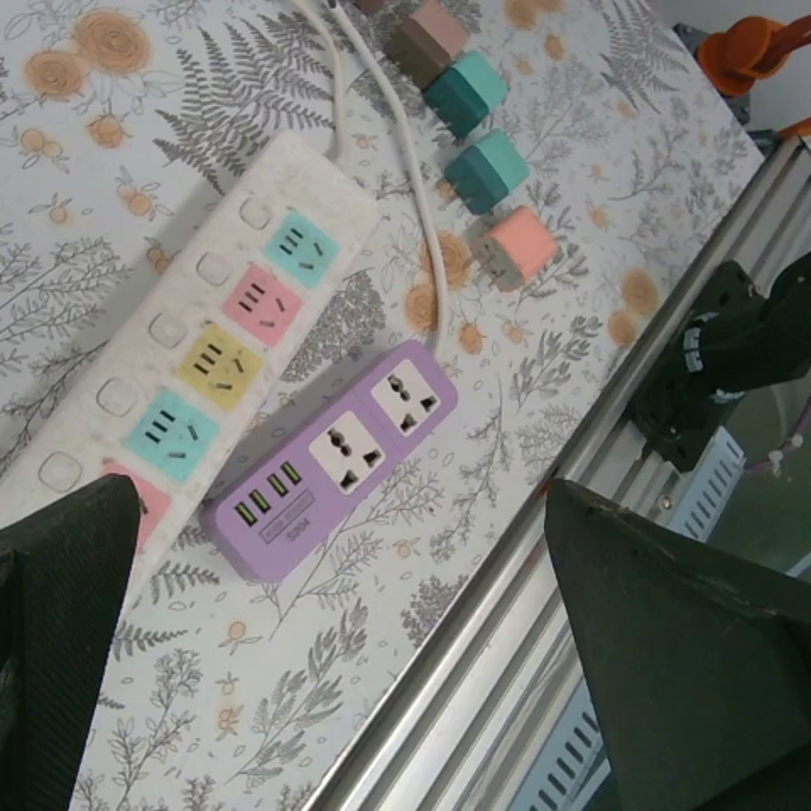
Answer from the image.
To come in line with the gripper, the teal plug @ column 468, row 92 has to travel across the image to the left.
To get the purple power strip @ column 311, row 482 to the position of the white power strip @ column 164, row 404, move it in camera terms 7 cm to the left, 4 cm up and 2 cm back.
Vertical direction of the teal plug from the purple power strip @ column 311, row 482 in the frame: up
